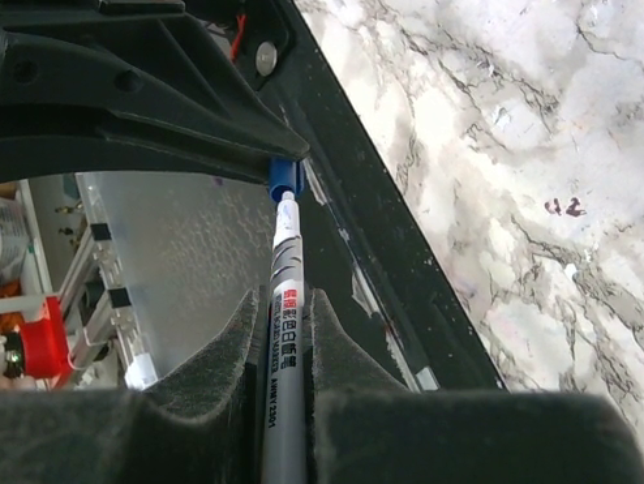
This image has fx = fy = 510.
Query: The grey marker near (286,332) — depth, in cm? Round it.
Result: 12 centimetres
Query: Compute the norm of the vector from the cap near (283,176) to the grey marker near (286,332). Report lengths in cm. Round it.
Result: 10 centimetres
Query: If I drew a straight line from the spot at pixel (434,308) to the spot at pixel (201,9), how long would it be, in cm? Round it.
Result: 33 centimetres
